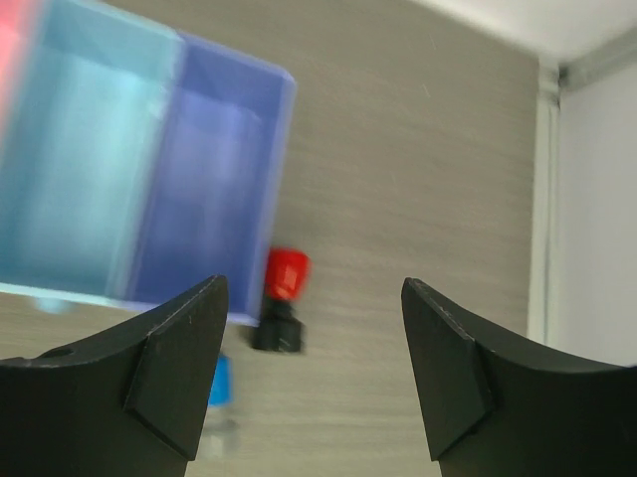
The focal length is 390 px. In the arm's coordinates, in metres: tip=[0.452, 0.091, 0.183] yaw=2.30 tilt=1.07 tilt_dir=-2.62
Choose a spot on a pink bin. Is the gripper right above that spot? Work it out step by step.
Pink bin: at (18, 30)
Spot straight below the gripper: (259, 289)
Offset right in the image ≈ -0.160 m
Offset up in the image ≈ 0.174 m
Image right, in the arm's axes = (cos(yaw), sin(yaw)) = (cos(2.30), sin(2.30)) = (-0.666, 0.746)
Image up, in the arm's axes = (-sin(yaw), cos(yaw)) = (-0.746, -0.666)
Move = offset right × image right + offset up × image up = -0.160 × (-0.666, 0.746) + 0.174 × (-0.746, -0.666) = (-0.023, -0.235) m
Goal = tip + move = (0.452, 0.091) + (-0.023, -0.235) = (0.429, -0.144) m
Length of the move = √((-0.023)² + (-0.235)²) = 0.236 m
Lined up (within 0.02 m)? 0.236 ≥ 0.02, so no
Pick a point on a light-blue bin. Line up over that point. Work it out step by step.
Light-blue bin: at (78, 149)
Spot straight below the gripper: (259, 289)
Offset right in the image ≈ -0.118 m
Offset up in the image ≈ 0.096 m
Image right, in the arm's axes = (cos(yaw), sin(yaw)) = (cos(2.30), sin(2.30)) = (-0.666, 0.746)
Image up, in the arm's axes = (-sin(yaw), cos(yaw)) = (-0.746, -0.666)
Move = offset right × image right + offset up × image up = -0.118 × (-0.666, 0.746) + 0.096 × (-0.746, -0.666) = (0.007, -0.152) m
Goal = tip + move = (0.452, 0.091) + (0.007, -0.152) = (0.459, -0.061) m
Length of the move = √(0.007² + (-0.152)²) = 0.152 m
Lined up already (within 0.02 m)? 0.152 ≥ 0.02, so no
